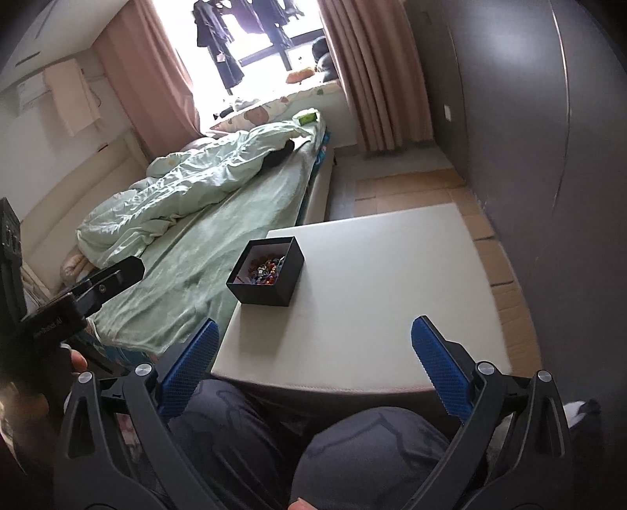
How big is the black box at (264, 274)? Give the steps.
Physical size ~ 13.4 cm
Edge pixels: (254, 304), (277, 237)
Size in pixels = sqrt((277 - 254)**2 + (304 - 237)**2) = 71 px
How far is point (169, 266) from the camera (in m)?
0.638
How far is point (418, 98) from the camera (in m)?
1.353
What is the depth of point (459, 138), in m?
1.077
